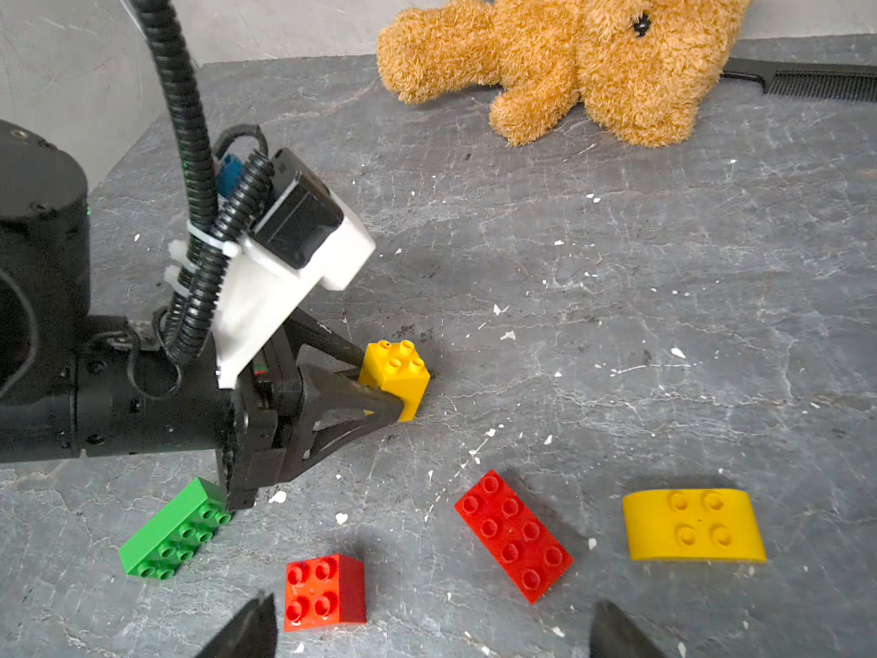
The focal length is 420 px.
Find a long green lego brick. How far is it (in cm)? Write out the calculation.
Location: (183, 525)
Edge pixels: (157, 513), (194, 554)
Span in the image = √((194 - 157)² + (554 - 513)²) = 55 px
Actual span ≈ 3.6 cm
Distance = focal length × actual span / span in the image = 420 × 3.6 / 55 = 27.5 cm
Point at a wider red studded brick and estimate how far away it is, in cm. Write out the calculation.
Location: (523, 546)
Edge pixels: (492, 554), (535, 517)
Span in the image = √((535 - 492)² + (554 - 517)²) = 57 px
Actual span ≈ 3.1 cm
Distance = focal length × actual span / span in the image = 420 × 3.1 / 57 = 22.8 cm
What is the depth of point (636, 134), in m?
0.37
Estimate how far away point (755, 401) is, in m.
0.26
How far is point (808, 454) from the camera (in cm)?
23.8
